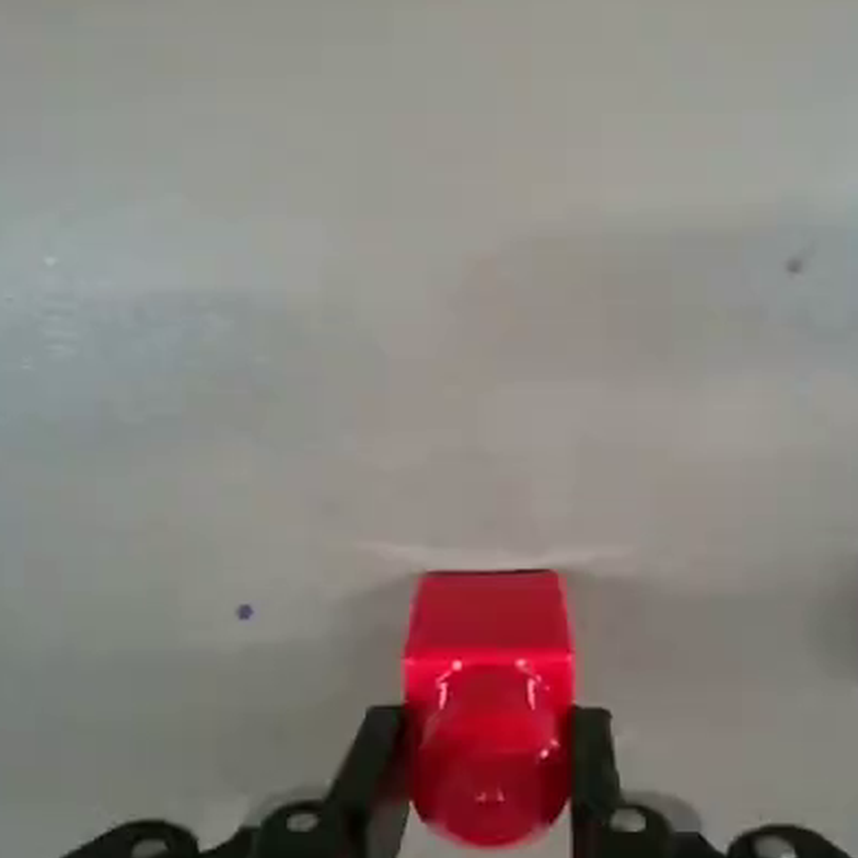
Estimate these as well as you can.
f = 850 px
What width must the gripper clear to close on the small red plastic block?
Something like 2.8 centimetres.
